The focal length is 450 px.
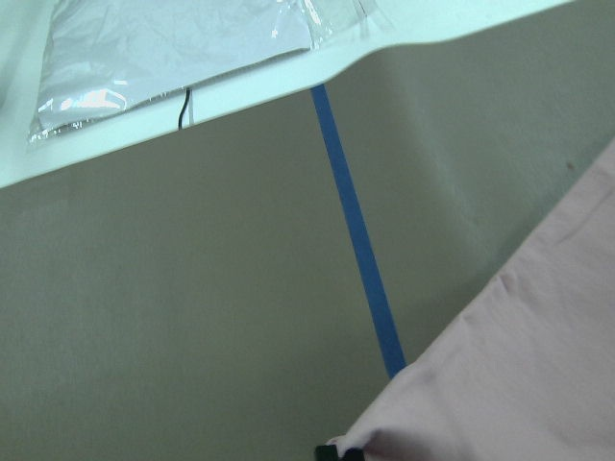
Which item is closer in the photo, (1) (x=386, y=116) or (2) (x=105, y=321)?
(2) (x=105, y=321)

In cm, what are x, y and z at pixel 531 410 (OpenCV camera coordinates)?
(9.7, 7.7, 19.3)

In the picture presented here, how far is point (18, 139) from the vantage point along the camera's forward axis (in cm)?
53.0

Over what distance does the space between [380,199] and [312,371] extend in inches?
4.13

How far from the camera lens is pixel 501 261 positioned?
23.0 centimetres

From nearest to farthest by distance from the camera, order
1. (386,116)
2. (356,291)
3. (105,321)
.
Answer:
(356,291)
(105,321)
(386,116)

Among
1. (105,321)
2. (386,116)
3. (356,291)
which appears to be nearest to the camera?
(356,291)

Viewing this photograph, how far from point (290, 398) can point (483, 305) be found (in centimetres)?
10.6

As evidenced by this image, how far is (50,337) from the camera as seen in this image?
0.897ft

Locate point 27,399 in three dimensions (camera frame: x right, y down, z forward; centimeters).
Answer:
(-16.3, 9.6, 25.8)

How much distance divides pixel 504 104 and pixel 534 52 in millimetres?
47

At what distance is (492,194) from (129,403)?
230 mm

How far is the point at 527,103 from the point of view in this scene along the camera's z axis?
271mm

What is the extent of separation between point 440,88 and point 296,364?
19.5cm

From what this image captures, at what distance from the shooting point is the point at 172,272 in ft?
0.897

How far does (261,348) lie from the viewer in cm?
23.9

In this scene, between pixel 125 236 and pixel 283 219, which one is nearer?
pixel 283 219

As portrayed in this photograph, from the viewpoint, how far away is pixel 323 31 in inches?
19.48

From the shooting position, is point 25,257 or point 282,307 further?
point 25,257

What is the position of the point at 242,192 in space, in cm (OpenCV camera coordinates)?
(-4.2, -2.6, 28.9)

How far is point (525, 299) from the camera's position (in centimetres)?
21.7

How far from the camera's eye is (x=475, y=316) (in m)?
0.217

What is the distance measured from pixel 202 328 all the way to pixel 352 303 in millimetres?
86
